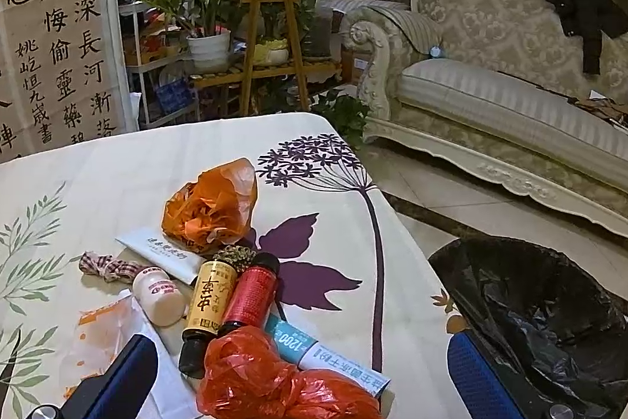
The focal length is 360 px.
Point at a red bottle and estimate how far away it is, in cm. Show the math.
Position in the image: (246, 296)
Endpoints: (233, 293), (270, 308)
Size in the image = sqrt((270 - 233)^2 + (308 - 293)^2) = 40 px
Real size ≈ 2.3 cm
Depth = focal length * real size / size in the image = 360 * 2.3 / 40 = 20.7 cm
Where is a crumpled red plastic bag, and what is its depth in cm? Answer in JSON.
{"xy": [285, 390], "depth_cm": 14.1}
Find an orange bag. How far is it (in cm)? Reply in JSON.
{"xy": [212, 200], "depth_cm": 22.8}
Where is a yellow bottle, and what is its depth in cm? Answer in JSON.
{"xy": [207, 301], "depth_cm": 19.4}
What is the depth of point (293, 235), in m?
0.27
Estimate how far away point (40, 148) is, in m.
0.80
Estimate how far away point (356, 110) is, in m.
1.45
